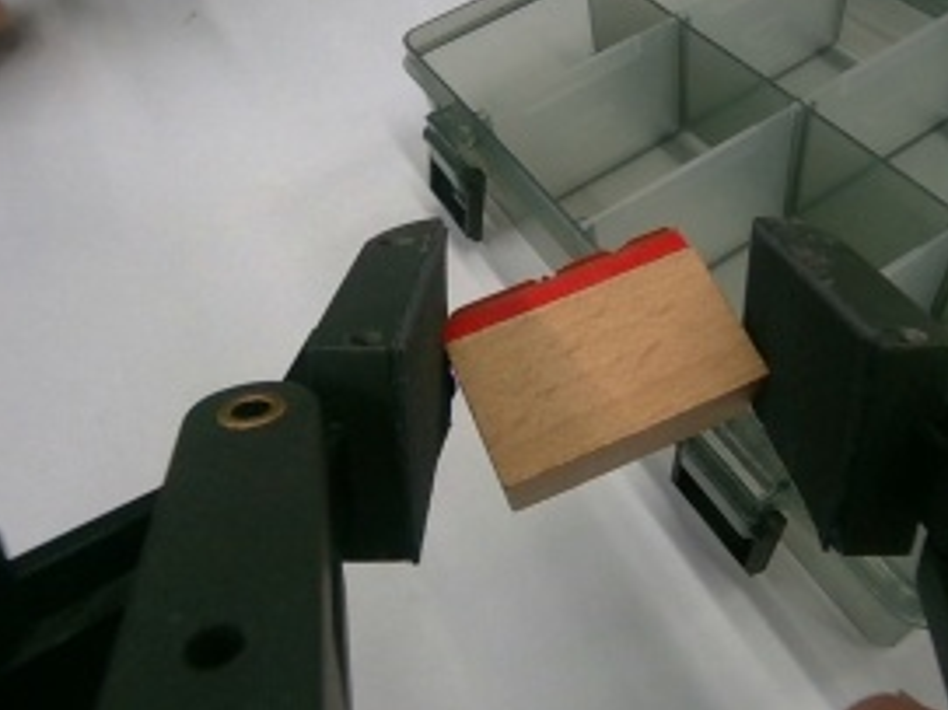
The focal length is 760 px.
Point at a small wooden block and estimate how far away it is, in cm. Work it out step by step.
Pixel: (603, 355)
Endpoints: (473, 415), (728, 309)
Size in pixels = sqrt((728 - 473)^2 + (415 - 309)^2) = 276 px
Actual size: about 3.4 cm
Distance = focal length * actual size / size in pixels = 760 * 3.4 / 276 = 9.4 cm
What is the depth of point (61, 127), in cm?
29.4
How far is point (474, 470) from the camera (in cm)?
18.3
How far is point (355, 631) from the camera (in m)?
0.164
